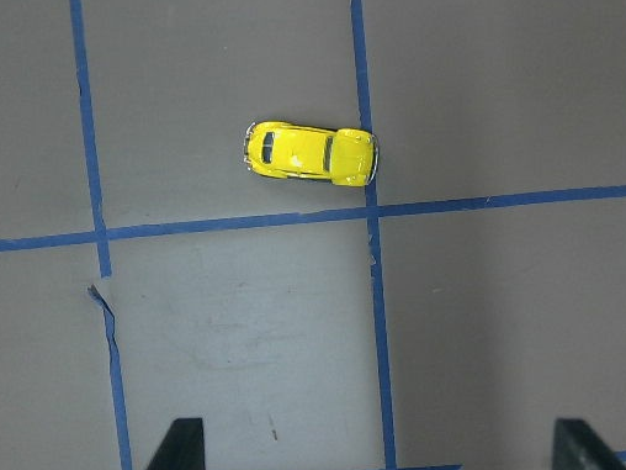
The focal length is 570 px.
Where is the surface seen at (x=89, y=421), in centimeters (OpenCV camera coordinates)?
(-20.4, 17.0, 53.0)

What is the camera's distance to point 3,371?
20.82 inches

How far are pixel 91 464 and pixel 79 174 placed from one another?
265 millimetres

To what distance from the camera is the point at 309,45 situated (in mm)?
489

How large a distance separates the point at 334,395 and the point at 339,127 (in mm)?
239

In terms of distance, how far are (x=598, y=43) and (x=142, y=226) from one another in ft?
1.39

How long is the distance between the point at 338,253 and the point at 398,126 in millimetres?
123

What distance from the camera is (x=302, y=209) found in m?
0.50

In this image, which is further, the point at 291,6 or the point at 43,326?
the point at 43,326

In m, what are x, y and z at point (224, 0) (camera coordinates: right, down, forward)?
(-0.075, -0.200, 0.488)

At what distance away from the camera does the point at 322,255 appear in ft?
1.66

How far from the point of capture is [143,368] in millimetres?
523

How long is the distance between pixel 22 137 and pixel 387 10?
1.102ft

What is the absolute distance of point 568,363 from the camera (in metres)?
0.50

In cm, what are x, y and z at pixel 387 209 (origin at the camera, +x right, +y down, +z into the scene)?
(6.5, -2.3, 49.9)

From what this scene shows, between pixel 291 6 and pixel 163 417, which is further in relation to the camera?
pixel 163 417

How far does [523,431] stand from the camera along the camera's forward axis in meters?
0.51

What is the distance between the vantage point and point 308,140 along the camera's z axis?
46.1 centimetres

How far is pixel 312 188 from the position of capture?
0.50 meters

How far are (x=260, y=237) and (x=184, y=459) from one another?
38.2 centimetres
